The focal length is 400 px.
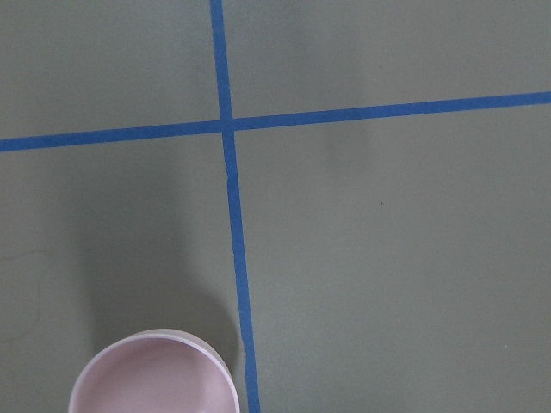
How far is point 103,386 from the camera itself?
307mm

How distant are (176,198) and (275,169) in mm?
88

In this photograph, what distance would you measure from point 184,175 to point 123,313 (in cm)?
12.9

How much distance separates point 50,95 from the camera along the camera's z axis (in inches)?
12.83

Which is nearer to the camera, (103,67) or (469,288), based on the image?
(103,67)

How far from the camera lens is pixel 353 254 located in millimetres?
345

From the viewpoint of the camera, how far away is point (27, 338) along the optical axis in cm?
33.4

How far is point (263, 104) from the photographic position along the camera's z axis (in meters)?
0.335

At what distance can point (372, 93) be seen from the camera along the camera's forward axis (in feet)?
1.114

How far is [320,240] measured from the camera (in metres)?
0.343

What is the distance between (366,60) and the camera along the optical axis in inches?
13.30

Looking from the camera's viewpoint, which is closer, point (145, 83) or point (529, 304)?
point (145, 83)

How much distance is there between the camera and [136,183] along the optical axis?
1.092ft

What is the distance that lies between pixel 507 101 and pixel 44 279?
425mm

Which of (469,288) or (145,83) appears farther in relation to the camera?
(469,288)

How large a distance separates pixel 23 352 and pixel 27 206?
0.407 ft

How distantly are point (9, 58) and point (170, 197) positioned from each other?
0.172 m

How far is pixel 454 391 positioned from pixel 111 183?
0.351 m

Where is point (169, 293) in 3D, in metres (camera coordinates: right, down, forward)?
(-0.091, 0.076, 0.338)

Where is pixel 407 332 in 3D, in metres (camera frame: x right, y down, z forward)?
(0.117, 0.113, 0.351)

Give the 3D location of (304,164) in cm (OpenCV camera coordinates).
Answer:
(2.4, -3.5, 33.9)
